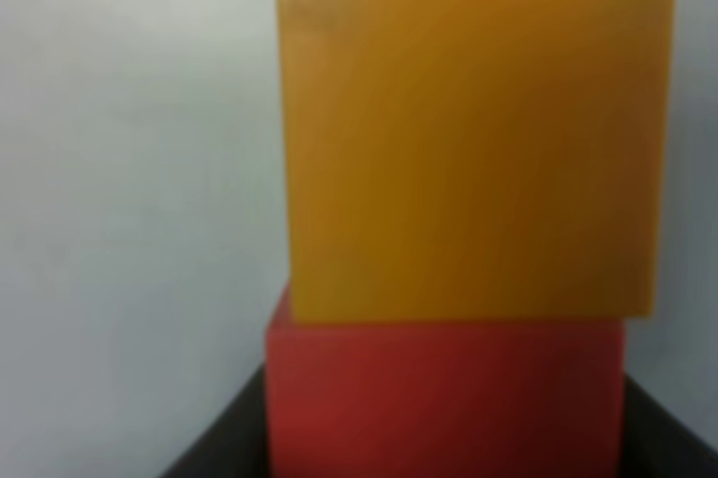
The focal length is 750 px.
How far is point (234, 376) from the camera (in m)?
0.134
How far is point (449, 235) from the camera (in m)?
0.089
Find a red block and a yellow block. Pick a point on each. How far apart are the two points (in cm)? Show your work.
Red block: at (462, 410), depth ≈ 9.3 cm
Yellow block: at (476, 90), depth ≈ 8.5 cm
Difference across the image ≈ 3.8 cm
Depth difference = 9.3 - 8.5 = 0.8 cm
Straight-line distance = √(difference across the image² + depth difference²) = √(3.8² + 0.8²) = 3.9 cm
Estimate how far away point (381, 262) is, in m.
0.089
